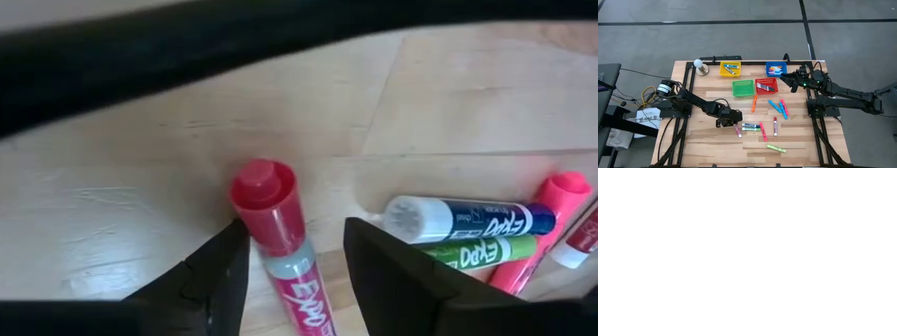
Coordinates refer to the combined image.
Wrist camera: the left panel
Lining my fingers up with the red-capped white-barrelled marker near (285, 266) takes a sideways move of 5 millimetres left.
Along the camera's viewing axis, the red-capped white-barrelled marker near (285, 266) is 96 millimetres out.
